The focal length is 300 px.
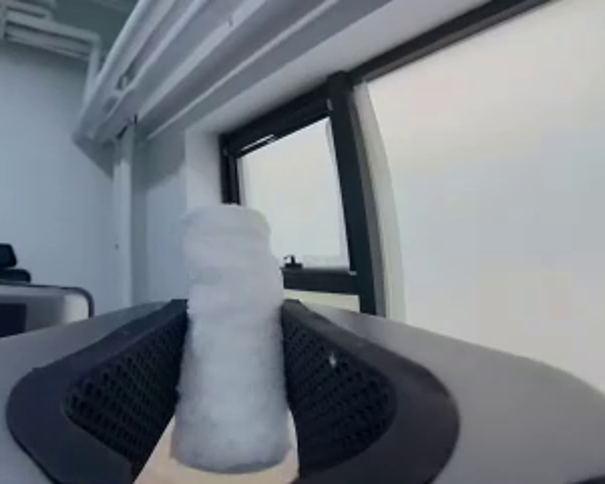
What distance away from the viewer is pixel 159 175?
1.874 metres

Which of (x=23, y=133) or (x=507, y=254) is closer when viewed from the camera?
(x=507, y=254)

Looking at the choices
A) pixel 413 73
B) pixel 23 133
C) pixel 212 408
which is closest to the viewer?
pixel 212 408

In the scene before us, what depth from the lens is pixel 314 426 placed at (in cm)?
10.0

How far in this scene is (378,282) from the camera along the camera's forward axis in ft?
4.044

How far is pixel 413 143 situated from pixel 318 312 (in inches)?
45.83

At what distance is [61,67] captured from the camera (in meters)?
1.694

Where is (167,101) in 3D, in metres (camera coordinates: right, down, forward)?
(-0.839, -0.870, 1.626)

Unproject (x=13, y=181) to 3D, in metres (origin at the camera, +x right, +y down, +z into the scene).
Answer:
(-2.059, -0.303, 1.536)

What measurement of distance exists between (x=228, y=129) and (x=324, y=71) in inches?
31.42

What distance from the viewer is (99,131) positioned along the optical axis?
1819 millimetres

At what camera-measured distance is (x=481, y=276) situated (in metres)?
1.036

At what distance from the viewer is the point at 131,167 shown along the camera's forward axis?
1924 mm

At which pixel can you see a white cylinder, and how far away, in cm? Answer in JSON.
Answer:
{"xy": [232, 338], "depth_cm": 10.3}

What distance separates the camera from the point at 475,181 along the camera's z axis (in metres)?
1.004

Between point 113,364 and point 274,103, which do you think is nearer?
point 113,364

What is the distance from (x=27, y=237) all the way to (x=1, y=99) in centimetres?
112.3

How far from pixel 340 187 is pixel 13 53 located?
2.723 metres
